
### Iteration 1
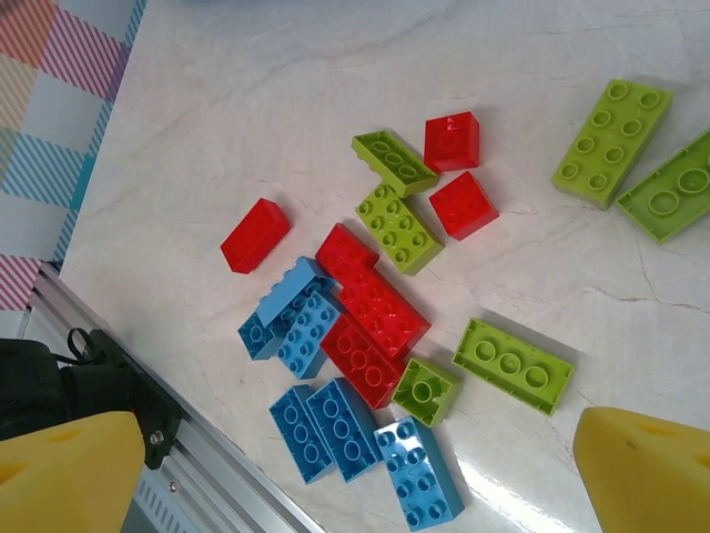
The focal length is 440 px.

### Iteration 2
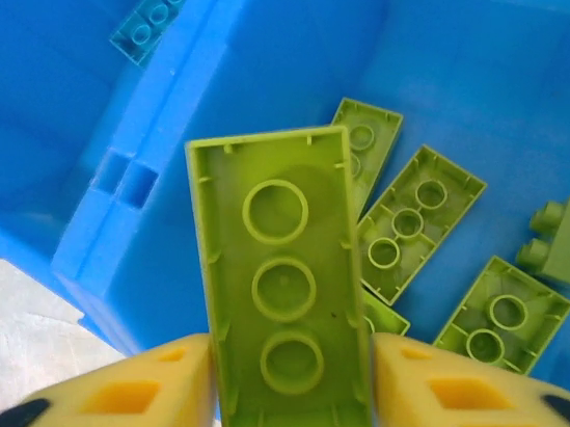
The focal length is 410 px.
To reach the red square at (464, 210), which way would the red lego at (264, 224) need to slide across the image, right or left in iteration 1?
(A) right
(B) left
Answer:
(A) right
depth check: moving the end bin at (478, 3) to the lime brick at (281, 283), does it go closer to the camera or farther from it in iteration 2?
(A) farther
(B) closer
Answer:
(B) closer
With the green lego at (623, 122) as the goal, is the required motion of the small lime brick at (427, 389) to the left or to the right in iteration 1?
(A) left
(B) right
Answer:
(B) right
